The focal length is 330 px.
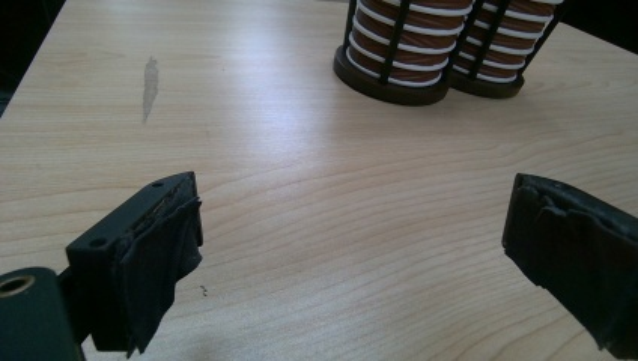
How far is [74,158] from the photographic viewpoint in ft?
0.547

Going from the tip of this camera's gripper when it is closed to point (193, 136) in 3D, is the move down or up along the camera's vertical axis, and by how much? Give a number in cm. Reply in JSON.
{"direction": "up", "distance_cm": 3.3}

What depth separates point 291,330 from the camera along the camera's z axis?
4.75 inches

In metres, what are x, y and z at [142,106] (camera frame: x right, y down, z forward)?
(-0.113, -0.048, 0.209)

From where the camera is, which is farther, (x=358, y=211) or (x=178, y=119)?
(x=178, y=119)

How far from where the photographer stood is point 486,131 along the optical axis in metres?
0.258

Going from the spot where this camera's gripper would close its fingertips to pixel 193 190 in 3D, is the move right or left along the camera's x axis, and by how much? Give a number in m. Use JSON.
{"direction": "left", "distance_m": 0.044}

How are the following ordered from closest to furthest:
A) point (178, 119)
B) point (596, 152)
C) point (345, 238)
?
point (345, 238), point (178, 119), point (596, 152)

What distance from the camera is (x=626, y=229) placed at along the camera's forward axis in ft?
0.201

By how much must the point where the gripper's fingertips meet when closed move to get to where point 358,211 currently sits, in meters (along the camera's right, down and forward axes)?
(0.011, 0.010, 0.059)

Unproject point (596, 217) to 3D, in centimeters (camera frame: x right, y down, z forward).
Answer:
(5.6, 0.8, 6.5)

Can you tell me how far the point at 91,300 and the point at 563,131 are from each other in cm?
34.4

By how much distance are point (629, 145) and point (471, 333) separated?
27.4cm

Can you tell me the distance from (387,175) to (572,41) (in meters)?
0.553

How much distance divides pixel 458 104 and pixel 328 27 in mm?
186

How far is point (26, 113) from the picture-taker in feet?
0.611

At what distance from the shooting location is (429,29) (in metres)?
0.232

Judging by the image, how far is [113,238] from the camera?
0.059m

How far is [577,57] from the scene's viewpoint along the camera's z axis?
1.511 ft

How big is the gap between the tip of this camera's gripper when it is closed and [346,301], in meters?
0.048

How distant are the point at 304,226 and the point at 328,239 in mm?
13

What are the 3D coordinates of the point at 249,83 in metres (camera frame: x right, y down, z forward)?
(-0.053, -0.075, 0.253)

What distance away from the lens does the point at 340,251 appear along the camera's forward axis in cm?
15.1

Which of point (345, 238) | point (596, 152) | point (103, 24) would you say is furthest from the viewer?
point (103, 24)

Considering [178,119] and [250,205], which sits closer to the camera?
[250,205]

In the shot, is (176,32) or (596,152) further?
(176,32)

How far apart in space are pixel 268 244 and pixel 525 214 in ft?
0.334
